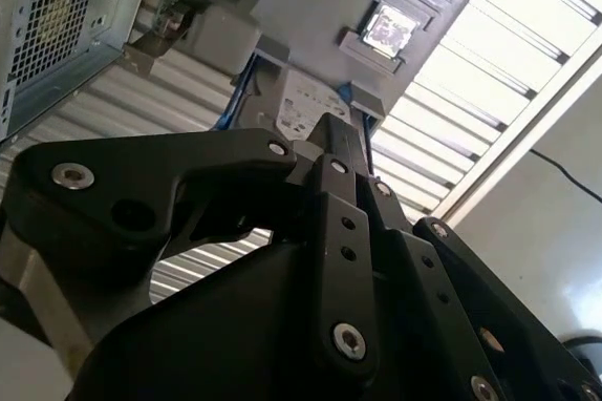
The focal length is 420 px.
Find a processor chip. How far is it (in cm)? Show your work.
Position in the image: (390, 28)
Endpoints: (378, 50), (400, 12)
Span in the image = sqrt((400 - 378)^2 + (50 - 12)^2) = 44 px
Real span: about 3.4 cm
Depth = focal length * real span / span in the image = 420 * 3.4 / 44 = 32.5 cm
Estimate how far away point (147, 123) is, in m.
0.40
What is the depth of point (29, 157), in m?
0.07
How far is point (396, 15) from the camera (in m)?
0.32
